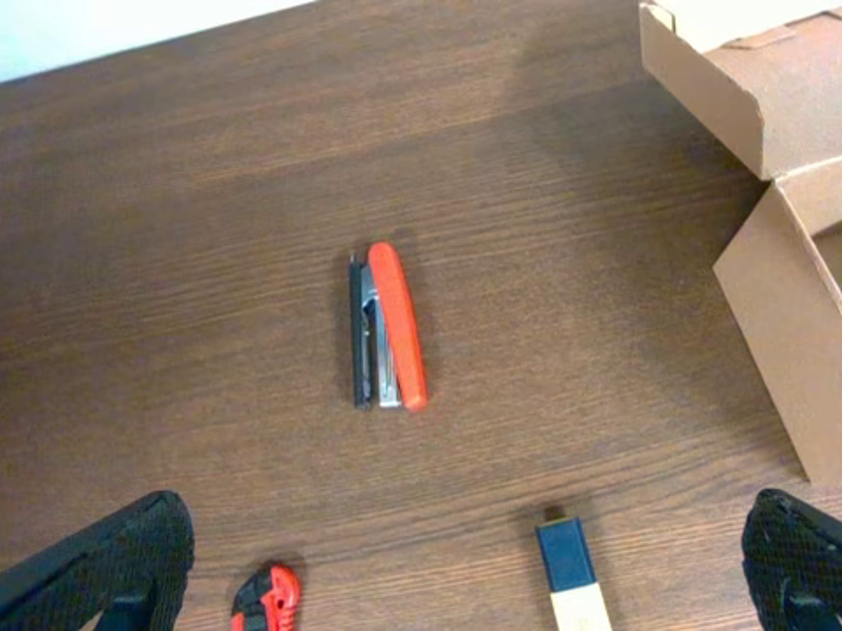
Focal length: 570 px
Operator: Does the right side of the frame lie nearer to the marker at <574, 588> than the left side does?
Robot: yes
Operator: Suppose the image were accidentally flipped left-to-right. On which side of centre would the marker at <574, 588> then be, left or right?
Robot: left
